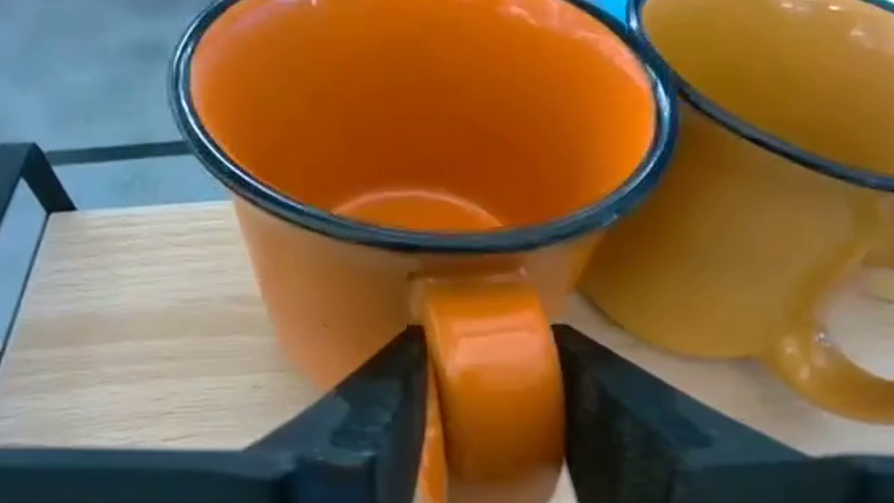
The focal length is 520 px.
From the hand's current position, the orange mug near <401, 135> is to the left.
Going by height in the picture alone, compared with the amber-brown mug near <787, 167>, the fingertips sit lower.
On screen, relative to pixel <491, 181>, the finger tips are lower.
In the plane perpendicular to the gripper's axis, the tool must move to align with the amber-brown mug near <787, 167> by 77 mm right and 31 mm up.
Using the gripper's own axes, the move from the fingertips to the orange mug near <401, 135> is 23 mm left, 32 mm up and 87 mm forward.
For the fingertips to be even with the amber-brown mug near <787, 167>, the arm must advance 32 mm.
